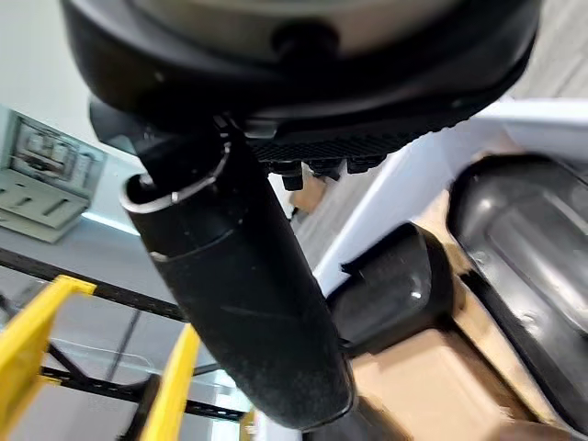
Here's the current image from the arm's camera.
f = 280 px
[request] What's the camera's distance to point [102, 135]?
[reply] 5.6 cm, roughly.
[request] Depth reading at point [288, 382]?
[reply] It's roughly 8.1 cm from the lens.
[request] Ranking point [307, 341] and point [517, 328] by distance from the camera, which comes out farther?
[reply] Point [517, 328] lies farther out.
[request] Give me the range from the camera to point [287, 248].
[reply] The camera is 6.9 cm from point [287, 248].
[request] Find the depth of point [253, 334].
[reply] The depth is 7.1 cm.
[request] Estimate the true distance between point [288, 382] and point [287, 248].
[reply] The distance is about 4.2 cm.
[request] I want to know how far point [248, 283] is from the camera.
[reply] About 6.4 cm.
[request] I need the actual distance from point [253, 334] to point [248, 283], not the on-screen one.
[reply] About 1.6 cm, straight-line.
